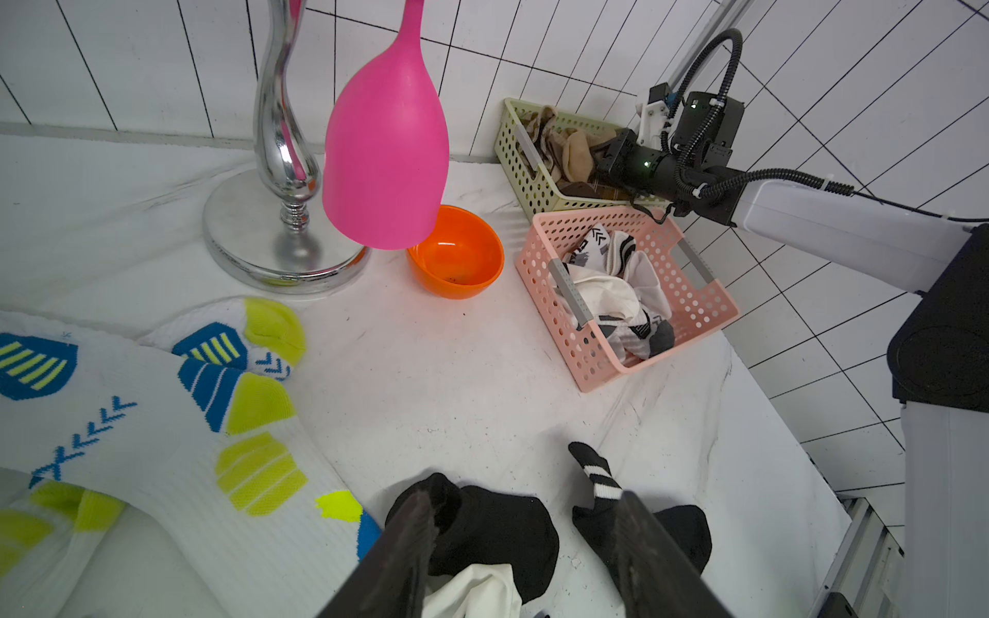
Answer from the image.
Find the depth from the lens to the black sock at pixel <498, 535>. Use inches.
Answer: 12 inches
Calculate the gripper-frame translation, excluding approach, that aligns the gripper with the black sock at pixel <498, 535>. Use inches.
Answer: left: 0 inches / down: 8 inches
